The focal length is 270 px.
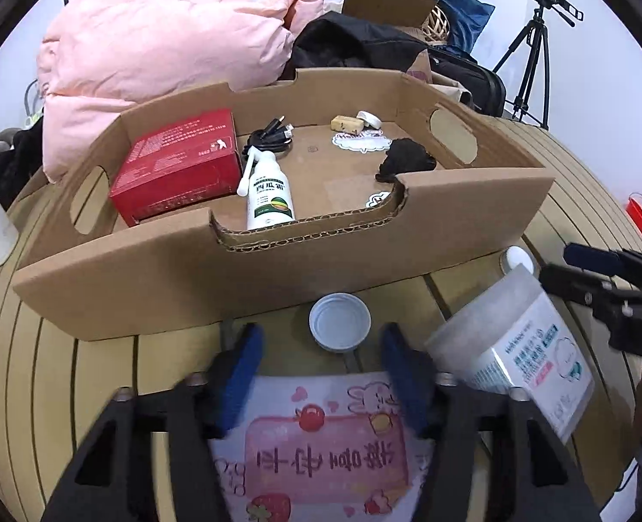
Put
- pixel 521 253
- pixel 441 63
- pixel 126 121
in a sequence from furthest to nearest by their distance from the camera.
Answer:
1. pixel 441 63
2. pixel 126 121
3. pixel 521 253

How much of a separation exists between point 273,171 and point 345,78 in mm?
152

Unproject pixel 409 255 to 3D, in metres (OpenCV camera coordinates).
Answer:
(0.044, -0.003, 0.125)

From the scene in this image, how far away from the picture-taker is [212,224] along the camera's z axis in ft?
0.256

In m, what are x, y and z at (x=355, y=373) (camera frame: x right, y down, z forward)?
(0.016, 0.052, 0.114)

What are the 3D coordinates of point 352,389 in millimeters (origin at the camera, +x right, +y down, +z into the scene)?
(14, 58, 109)

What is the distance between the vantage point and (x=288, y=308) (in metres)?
0.134

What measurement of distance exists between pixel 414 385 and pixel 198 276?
0.087 m

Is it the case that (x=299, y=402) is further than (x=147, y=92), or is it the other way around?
(x=147, y=92)

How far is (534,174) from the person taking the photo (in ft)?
0.343

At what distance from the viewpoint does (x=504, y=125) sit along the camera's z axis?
1.124 ft

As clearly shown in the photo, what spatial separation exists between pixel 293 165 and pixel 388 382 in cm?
17.7

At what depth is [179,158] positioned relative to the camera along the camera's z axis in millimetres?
156

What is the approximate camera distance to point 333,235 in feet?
0.321

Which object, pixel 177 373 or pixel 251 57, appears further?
pixel 251 57

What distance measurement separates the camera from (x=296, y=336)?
12.6cm

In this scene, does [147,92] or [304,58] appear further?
[304,58]

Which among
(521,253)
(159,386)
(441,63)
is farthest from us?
(441,63)

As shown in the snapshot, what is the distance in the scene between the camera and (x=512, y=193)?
108mm

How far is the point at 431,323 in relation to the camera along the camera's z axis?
0.426 ft

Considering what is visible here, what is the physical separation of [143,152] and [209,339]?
16.3 centimetres

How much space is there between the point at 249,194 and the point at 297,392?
0.368 feet

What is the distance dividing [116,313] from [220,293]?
57mm
